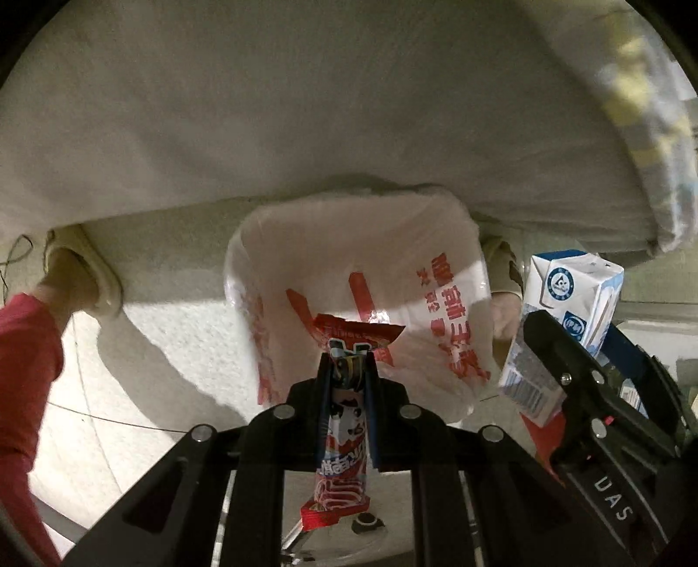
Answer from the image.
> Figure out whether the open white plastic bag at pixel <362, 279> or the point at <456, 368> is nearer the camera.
The point at <456, 368>.
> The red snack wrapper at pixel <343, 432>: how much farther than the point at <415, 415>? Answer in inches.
Approx. 1.2 inches.
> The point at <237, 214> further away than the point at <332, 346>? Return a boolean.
True
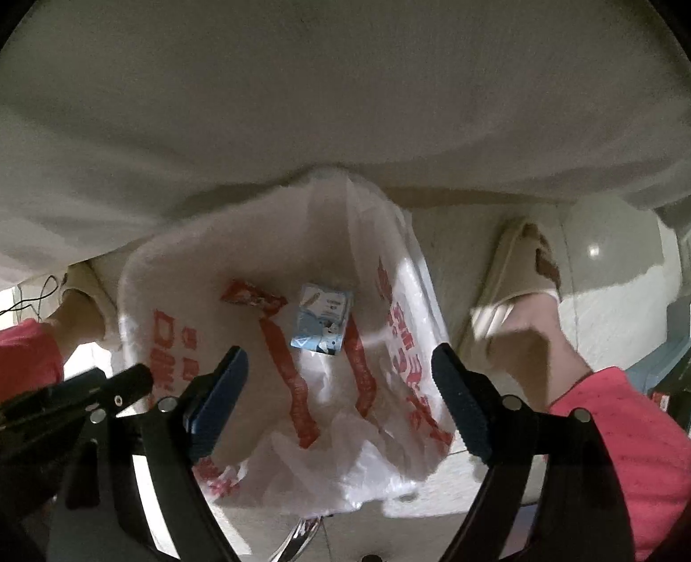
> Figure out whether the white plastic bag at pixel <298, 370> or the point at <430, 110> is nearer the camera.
The point at <430, 110>.
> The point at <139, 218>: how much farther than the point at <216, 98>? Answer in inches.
Approx. 3.4 inches.
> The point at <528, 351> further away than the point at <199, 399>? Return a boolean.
True
